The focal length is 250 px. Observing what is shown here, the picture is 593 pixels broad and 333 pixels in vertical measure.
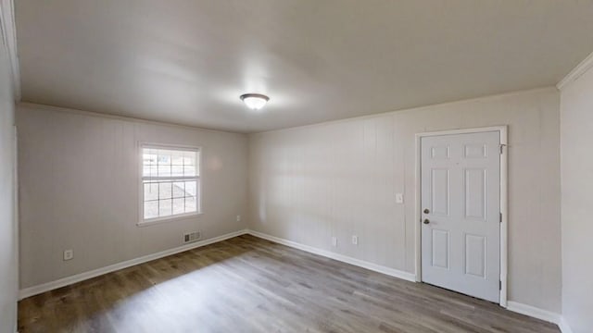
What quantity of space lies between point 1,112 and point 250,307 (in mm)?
2600

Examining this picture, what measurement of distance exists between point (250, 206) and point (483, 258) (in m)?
4.33

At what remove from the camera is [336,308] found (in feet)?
9.07

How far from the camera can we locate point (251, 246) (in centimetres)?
484

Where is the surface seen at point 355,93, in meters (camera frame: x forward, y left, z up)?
(2.74, -0.65, 0.80)

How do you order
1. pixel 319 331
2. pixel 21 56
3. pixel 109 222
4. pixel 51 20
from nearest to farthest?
pixel 51 20
pixel 21 56
pixel 319 331
pixel 109 222

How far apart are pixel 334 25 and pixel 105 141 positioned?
12.5 feet

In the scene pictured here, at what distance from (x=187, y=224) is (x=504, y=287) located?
4782 mm

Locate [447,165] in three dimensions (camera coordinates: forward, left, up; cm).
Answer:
(312, -191, 2)

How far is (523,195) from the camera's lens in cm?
264

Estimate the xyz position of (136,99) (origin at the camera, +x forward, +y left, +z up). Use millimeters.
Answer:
(2918, 1886, 793)

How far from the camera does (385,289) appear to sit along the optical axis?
10.3 ft

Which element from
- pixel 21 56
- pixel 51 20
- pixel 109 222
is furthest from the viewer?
pixel 109 222

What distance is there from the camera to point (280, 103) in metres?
3.09

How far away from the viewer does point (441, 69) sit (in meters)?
2.06

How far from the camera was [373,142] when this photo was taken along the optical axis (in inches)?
148

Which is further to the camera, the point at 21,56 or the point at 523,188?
the point at 523,188

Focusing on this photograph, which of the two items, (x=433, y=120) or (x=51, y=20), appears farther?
(x=433, y=120)

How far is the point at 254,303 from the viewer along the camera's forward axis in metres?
2.85

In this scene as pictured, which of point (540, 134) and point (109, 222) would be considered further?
point (109, 222)

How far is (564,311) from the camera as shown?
7.75 ft

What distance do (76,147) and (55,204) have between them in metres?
0.80

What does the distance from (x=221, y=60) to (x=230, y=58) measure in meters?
0.08
